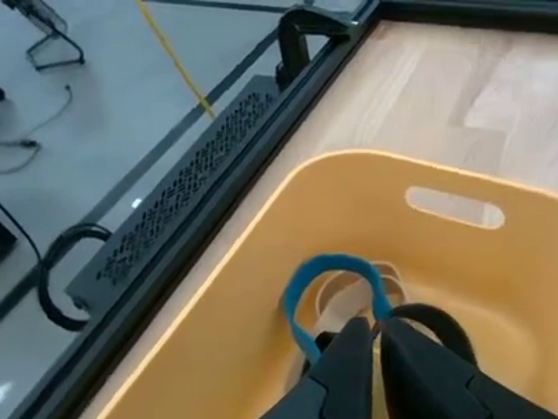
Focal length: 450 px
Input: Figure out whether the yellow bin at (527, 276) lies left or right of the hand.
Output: Right.
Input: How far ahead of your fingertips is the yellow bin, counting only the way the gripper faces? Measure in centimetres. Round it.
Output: 10 cm.
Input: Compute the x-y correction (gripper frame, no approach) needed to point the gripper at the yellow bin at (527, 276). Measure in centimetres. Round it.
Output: Right: 8 cm / down: 3 cm.
